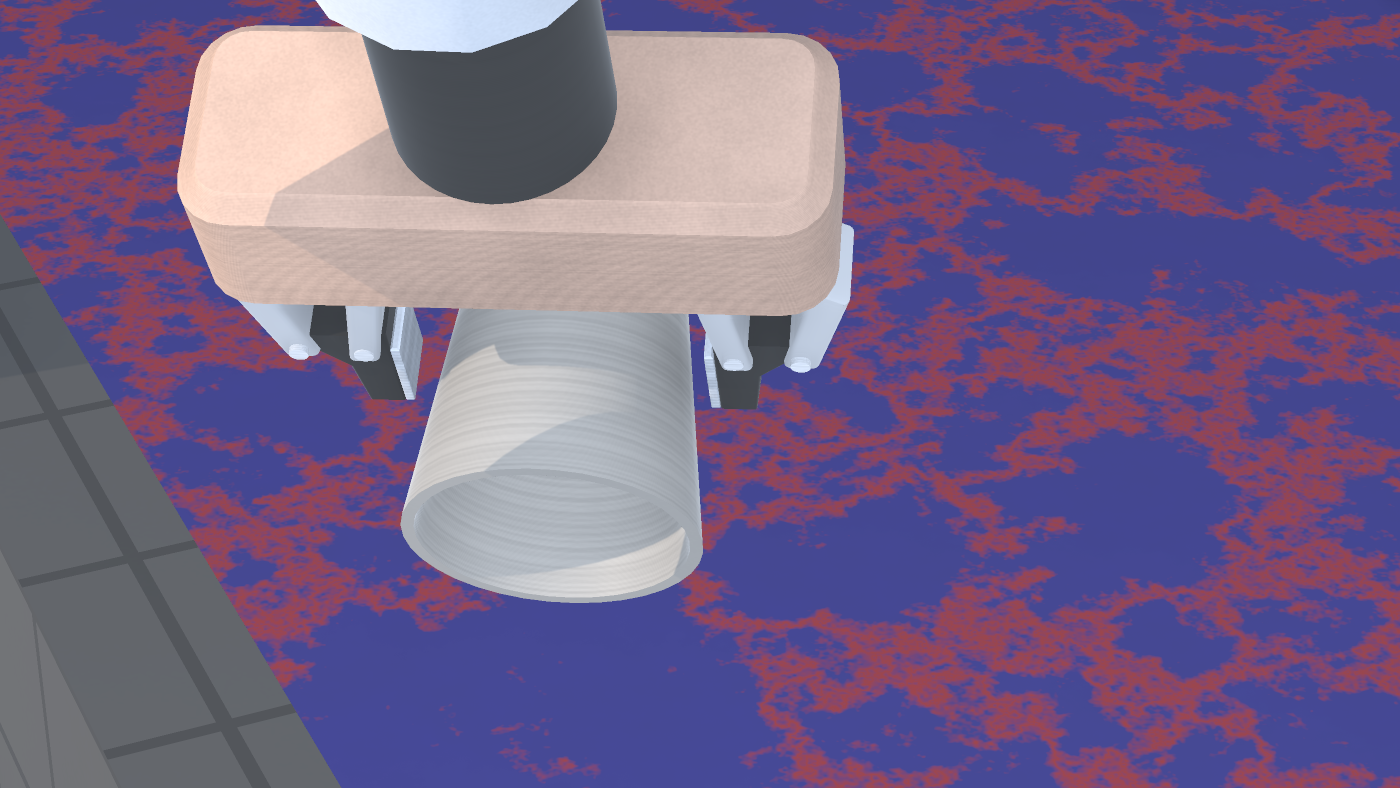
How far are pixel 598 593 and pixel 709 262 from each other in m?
0.134

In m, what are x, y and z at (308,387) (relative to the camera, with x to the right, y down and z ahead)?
(-0.367, -0.006, 2.985)

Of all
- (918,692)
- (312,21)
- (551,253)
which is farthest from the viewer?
(312,21)

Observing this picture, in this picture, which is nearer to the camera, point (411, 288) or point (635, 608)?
point (411, 288)

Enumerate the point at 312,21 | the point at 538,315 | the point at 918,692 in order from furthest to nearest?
1. the point at 312,21
2. the point at 918,692
3. the point at 538,315

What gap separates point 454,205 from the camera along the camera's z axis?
25.21 inches

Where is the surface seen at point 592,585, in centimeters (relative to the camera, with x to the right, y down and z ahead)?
(-2.5, 4.5, 75.6)

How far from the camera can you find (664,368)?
28.63 inches

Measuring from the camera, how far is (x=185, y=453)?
2.879 m

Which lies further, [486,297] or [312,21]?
[312,21]

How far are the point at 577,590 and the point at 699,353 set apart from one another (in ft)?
7.524

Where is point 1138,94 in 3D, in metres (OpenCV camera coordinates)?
(0.491, -0.336, 3.570)

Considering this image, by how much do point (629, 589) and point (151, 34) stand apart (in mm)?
3039

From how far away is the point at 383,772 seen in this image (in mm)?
2468

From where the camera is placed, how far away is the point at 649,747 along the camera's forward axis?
2.500 meters

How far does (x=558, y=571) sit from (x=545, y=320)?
0.227ft

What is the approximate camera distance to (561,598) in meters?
0.756

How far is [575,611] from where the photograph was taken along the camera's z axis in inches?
104.87

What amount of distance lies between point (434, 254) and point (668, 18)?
312.0 centimetres

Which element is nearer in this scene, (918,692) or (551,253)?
(551,253)

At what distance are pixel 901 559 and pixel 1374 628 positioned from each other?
40.1 cm

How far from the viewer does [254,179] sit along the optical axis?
0.646m

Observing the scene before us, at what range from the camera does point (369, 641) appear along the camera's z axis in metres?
2.623
